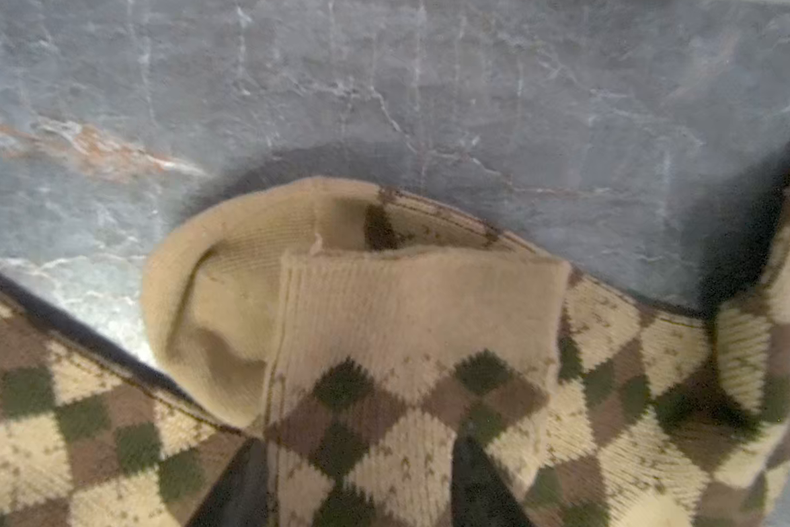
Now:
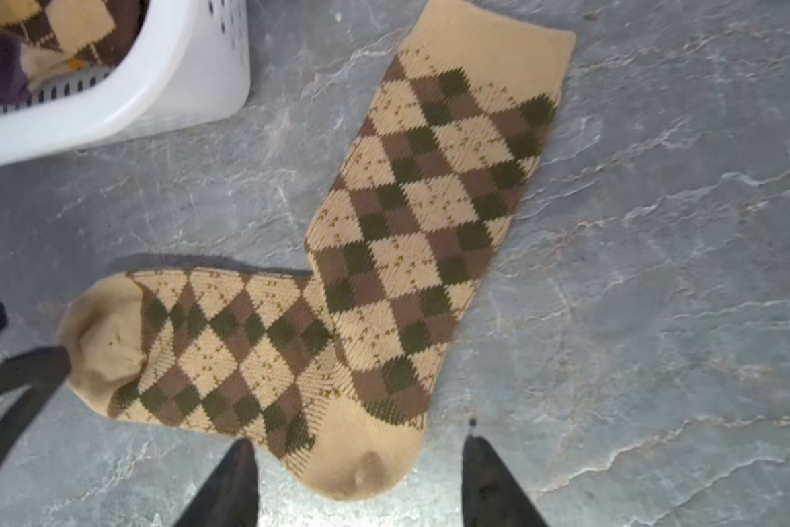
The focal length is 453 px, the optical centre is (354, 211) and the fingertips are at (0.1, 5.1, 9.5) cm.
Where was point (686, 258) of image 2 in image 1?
out of view
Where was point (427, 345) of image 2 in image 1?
[781, 462]
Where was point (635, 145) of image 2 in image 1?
out of view
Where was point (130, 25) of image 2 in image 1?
out of view
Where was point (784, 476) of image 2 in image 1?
out of view
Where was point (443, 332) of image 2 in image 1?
out of view
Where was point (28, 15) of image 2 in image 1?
out of view
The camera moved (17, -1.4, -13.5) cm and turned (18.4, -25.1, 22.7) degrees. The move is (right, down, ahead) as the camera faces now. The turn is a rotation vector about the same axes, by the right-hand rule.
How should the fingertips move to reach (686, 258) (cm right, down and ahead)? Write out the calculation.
Match in image 1: out of view, so can't triangulate
Estimated depth ~ 17.2 cm
Right of the camera = (x - centre x) * depth / focal length = (686 - 354) * 17.2 / 453 = 12.6 cm
Down from the camera = (y - centre y) * depth / focal length = (258 - 211) * 17.2 / 453 = 1.8 cm
From the fingertips = (right, down, depth) - fingertips = (12.6, 1.8, 17.2) - (0.1, 5.1, 9.5) = (12.5, -3.3, 7.7) cm
Would the fingertips close on that exact spot? no
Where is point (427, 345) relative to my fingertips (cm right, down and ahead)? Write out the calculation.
Match in image 1: (781, 462)
Lens distortion: small
Without the rotation = (781, 462) rotated by (-18.4, 25.1, -22.7) degrees = (2347, 617)
Disparity in x = 2347 - 427 = 1920 px
Pixels from centre = 2347 - 354 = 1993 px
Depth = (focal length * move right - pixels from centre * move ahead) / disparity = (453 * 17 - 1993 * (-13.5)) / 1920 = (7701 - (-26905.5)) / 1920 = 34606.5 / 1920 = 18.0 cm
Right of the camera ~ 2.9 cm
Down from the camera ~ 5.0 cm
From the fingertips = (right, down, depth) - fingertips = (2.9, 5.0, 18.0) - (0.1, 5.1, 9.5) = (2.8, -0.1, 8.5) cm
Would the fingertips close on that exact spot? no
